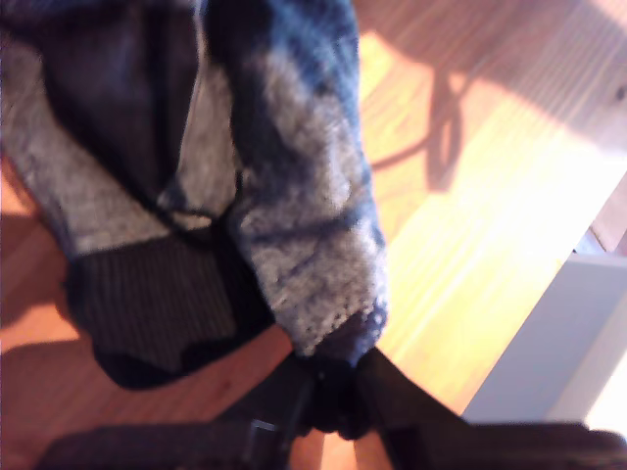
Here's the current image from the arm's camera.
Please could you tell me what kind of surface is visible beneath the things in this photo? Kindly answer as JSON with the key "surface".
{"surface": "wood"}
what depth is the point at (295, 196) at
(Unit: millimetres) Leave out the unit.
106
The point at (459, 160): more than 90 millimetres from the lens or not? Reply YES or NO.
YES.
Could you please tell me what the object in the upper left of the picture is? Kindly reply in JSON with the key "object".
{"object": "a blue-grey and black fabric item, possibly a garment"}
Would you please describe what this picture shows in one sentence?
A dark gripper at the bottom of the view is pinching part of a blue-grey and black fabric item above a sunlit wooden surface, with a pale object at the right edge.
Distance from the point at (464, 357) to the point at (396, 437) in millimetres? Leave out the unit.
147
